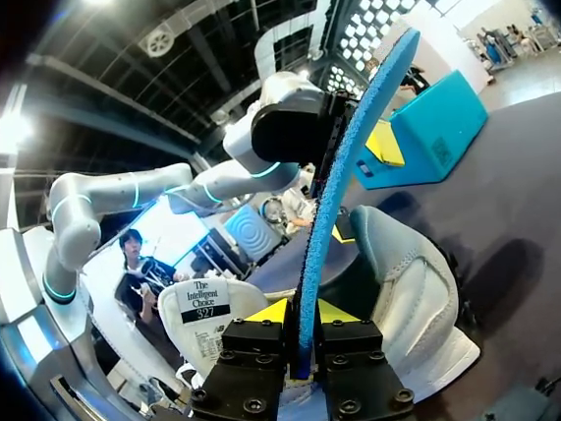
Query: Of point (330, 119) and point (230, 359), which one is farther from the camera? Reply in plain English.
Result: Of point (230, 359) and point (330, 119), the one with the larger depth is point (330, 119).
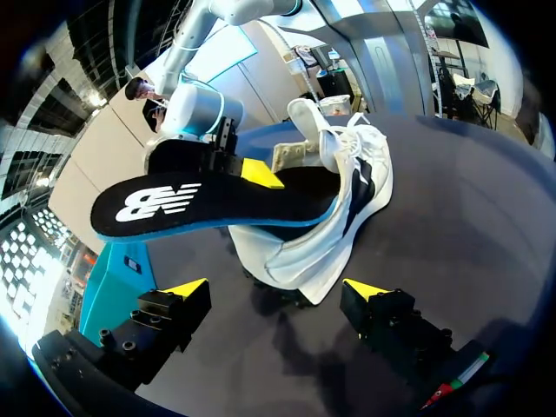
Query: Of point (364, 138) and point (299, 242), which one is farther from the camera? Reply in plain English.
Result: Of point (299, 242) and point (364, 138), the one with the larger depth is point (364, 138).
